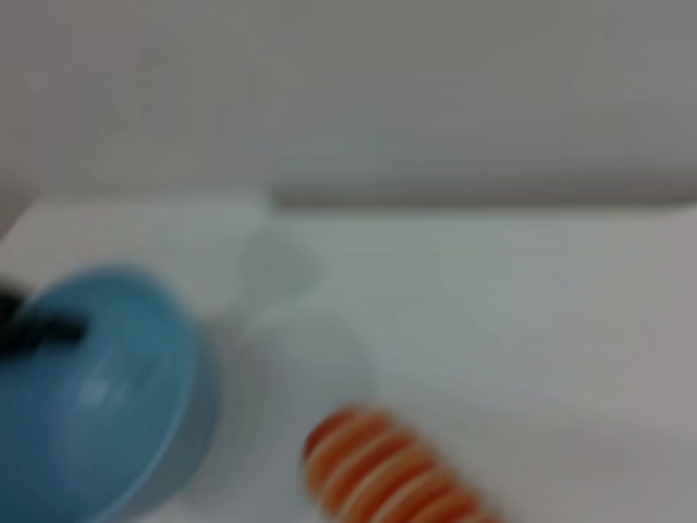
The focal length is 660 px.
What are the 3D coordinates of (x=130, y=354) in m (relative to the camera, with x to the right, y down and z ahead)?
(-0.136, 0.055, 0.399)

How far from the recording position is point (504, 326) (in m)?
0.377

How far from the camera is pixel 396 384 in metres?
0.384

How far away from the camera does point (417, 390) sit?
0.375 meters

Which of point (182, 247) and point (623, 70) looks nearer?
point (623, 70)

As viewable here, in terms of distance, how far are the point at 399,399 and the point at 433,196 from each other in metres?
0.169

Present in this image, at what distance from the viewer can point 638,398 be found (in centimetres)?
32.4

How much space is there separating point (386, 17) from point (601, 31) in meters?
0.112

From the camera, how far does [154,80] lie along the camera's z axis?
479mm

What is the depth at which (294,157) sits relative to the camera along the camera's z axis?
1.659 ft

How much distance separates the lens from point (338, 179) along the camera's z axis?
1.675 ft

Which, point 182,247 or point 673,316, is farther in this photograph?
point 182,247

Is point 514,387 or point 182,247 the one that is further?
point 182,247

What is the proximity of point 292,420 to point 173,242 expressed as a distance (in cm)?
24.5

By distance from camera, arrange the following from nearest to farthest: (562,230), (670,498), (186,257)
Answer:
(670,498), (562,230), (186,257)

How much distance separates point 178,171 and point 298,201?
11.2 cm

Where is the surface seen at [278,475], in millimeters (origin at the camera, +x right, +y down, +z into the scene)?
(-45, 123, 383)

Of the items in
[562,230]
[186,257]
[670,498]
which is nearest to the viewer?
[670,498]

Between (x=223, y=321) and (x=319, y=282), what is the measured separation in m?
0.080

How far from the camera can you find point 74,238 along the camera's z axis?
25.90 inches

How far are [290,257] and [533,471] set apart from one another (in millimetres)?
243

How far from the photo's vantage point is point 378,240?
0.464 meters

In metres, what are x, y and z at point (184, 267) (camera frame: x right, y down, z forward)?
(-0.143, 0.004, 0.551)
